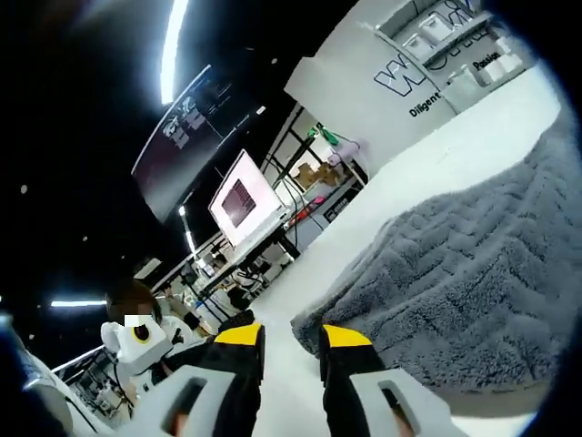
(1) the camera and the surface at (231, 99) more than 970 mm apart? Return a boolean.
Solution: false
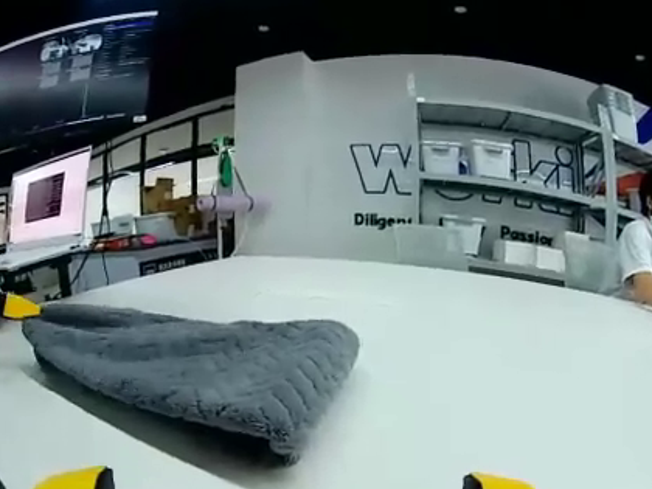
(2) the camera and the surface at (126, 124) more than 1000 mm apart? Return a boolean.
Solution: false
